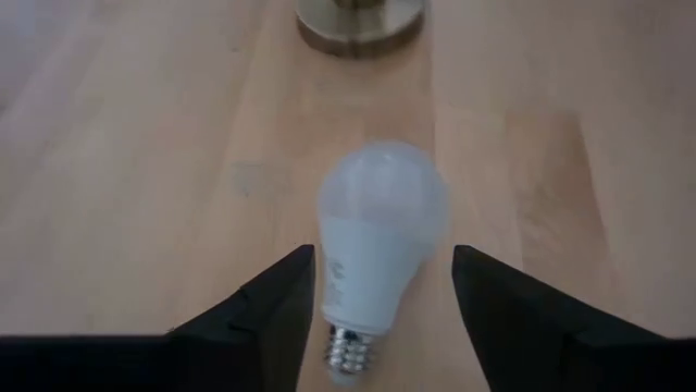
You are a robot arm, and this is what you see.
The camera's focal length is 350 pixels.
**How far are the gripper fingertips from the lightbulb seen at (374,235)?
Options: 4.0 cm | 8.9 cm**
4.0 cm

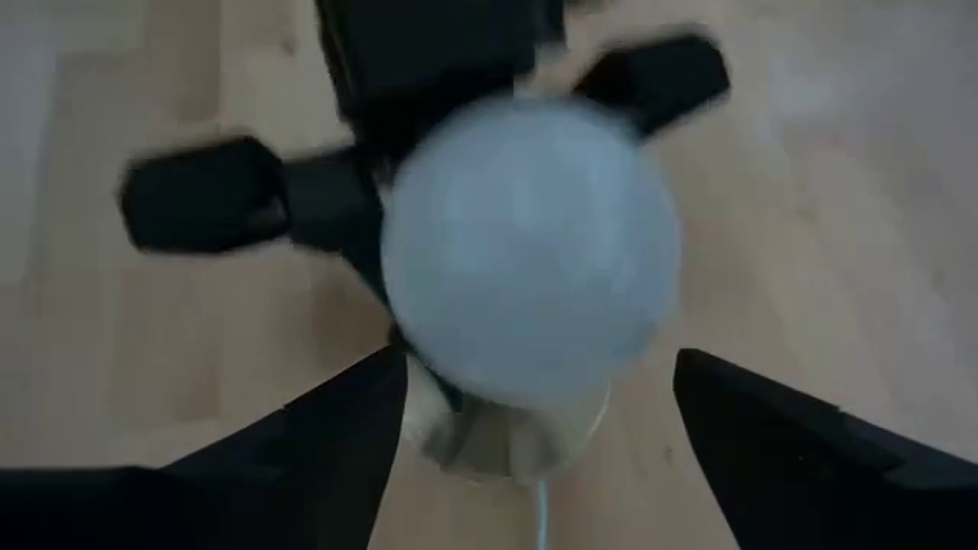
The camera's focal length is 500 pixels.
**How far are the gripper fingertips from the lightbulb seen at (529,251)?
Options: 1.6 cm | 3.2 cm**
3.2 cm

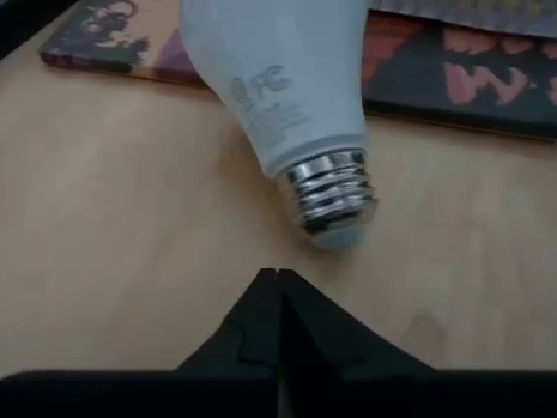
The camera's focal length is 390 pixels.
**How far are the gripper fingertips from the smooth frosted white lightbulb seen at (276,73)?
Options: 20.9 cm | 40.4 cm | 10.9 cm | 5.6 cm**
5.6 cm

